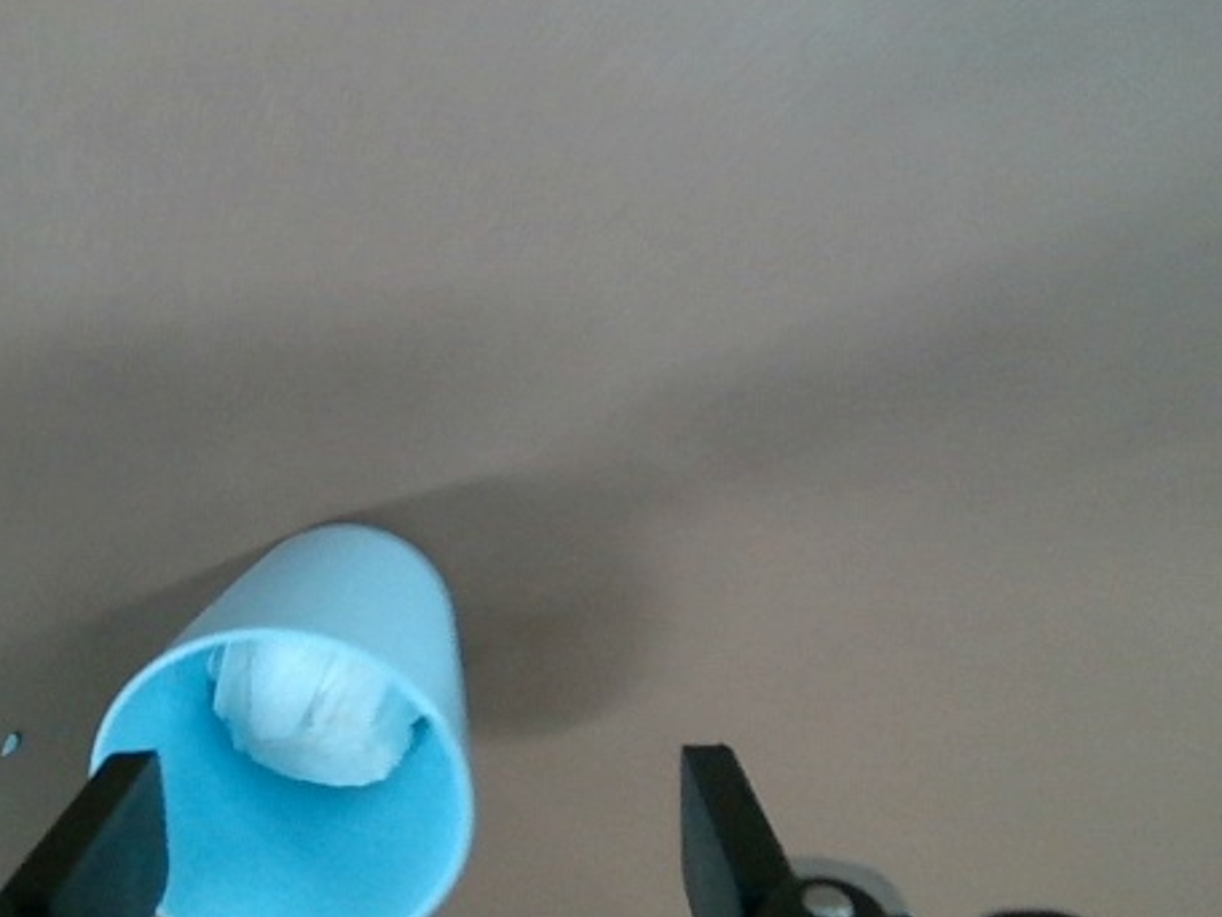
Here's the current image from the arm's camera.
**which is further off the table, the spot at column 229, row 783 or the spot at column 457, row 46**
the spot at column 229, row 783

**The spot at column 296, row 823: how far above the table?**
~55mm

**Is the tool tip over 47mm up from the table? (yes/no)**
yes

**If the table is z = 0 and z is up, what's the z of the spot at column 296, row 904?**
~77mm

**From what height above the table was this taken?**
~256mm

